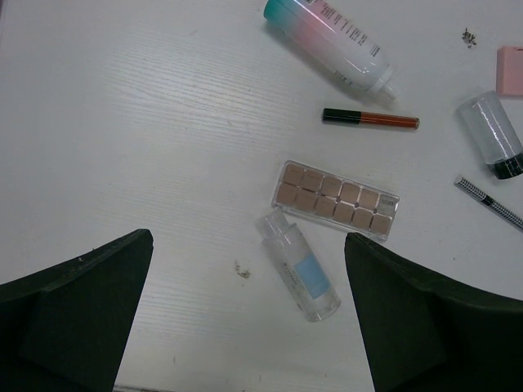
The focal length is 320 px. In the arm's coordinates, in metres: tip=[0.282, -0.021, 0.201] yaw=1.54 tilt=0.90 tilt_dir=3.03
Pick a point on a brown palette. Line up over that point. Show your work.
Brown palette: at (309, 192)
Spot straight below the gripper: (235, 219)
Error right in the image ~ 0.075 m
Error up in the image ~ 0.028 m
Image right, in the arm's axes = (cos(yaw), sin(yaw)) = (cos(1.54), sin(1.54)) = (0.031, 1.000)
Image up, in the arm's axes = (-sin(yaw), cos(yaw)) = (-1.000, 0.031)
Move = error right * image right + error up * image up = 0.075 * (0.031, 1.000) + 0.028 * (-1.000, 0.031) = (-0.026, 0.076) m
New position = tip + move = (0.282, -0.021) + (-0.026, 0.076) = (0.256, 0.055) m
Distance to move = sqrt((-0.026)**2 + 0.076**2) = 0.080 m
Already lined up (within 0.02 m)? 0.080 >= 0.02, so no
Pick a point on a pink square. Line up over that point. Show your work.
Pink square: at (509, 55)
Spot straight below the gripper: (235, 219)
Error right in the image ~ 0.296 m
Error up in the image ~ 0.179 m
Image right, in the arm's axes = (cos(yaw), sin(yaw)) = (cos(1.54), sin(1.54)) = (0.031, 1.000)
Image up, in the arm's axes = (-sin(yaw), cos(yaw)) = (-1.000, 0.031)
Move = error right * image right + error up * image up = 0.296 * (0.031, 1.000) + 0.179 * (-1.000, 0.031) = (-0.170, 0.302) m
New position = tip + move = (0.282, -0.021) + (-0.170, 0.302) = (0.112, 0.281) m
Distance to move = sqrt((-0.170)**2 + 0.302**2) = 0.347 m
Already lined up (within 0.02 m)? 0.347 >= 0.02, so no
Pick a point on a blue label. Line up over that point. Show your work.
Blue label: at (313, 277)
Spot straight below the gripper: (235, 219)
Error right in the image ~ 0.073 m
Error up in the image ~ -0.053 m
Image right, in the arm's axes = (cos(yaw), sin(yaw)) = (cos(1.54), sin(1.54)) = (0.031, 1.000)
Image up, in the arm's axes = (-sin(yaw), cos(yaw)) = (-1.000, 0.031)
Move = error right * image right + error up * image up = 0.073 * (0.031, 1.000) + (-0.053) * (-1.000, 0.031) = (0.055, 0.071) m
New position = tip + move = (0.282, -0.021) + (0.055, 0.071) = (0.337, 0.050) m
Distance to move = sqrt(0.055**2 + 0.071**2) = 0.090 m
Already lined up (within 0.02 m)? 0.090 >= 0.02, so no
